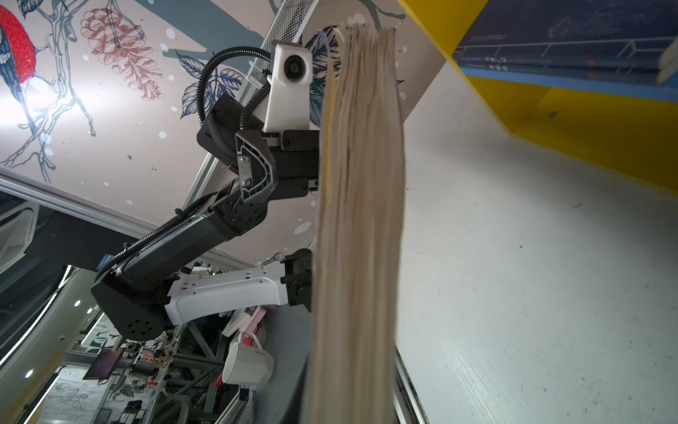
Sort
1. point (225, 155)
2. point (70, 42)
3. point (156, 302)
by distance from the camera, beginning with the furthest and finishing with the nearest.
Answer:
point (70, 42) → point (156, 302) → point (225, 155)

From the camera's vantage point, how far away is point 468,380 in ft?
0.902

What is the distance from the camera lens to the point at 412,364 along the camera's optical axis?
0.337 metres

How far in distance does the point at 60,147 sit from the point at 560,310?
0.949 meters

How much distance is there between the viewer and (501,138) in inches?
14.54

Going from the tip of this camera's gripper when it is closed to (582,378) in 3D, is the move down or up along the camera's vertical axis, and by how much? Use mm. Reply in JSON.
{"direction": "down", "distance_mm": 88}

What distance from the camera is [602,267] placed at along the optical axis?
224 millimetres

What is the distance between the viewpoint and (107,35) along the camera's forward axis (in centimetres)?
49.2

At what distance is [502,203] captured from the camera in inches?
12.85

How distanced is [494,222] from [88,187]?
0.889 meters

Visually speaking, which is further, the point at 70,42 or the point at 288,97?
the point at 70,42

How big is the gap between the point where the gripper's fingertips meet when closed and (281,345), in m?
0.649

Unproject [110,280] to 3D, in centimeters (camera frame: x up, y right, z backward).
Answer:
(-9.3, -31.6, -33.2)

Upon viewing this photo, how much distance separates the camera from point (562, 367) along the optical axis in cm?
21.9

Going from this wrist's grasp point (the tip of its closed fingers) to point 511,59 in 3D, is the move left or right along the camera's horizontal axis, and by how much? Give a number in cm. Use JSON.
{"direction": "right", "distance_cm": 15.3}

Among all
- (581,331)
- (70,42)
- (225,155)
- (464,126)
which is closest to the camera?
(581,331)

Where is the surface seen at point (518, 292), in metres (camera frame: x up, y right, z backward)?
(-0.089, 0.205, -0.270)

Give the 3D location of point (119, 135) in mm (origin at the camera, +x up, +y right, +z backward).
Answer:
(162, -522, -570)

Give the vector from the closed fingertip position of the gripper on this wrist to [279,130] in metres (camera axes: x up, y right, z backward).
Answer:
(0.131, -0.063, -0.170)

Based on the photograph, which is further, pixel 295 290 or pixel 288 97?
pixel 295 290

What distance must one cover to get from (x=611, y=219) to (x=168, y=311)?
1.874ft

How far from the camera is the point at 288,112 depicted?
0.844ft

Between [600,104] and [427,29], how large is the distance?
0.697 feet

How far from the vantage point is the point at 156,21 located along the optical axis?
499mm

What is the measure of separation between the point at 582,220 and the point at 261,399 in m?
0.336

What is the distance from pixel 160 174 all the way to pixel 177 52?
280 mm
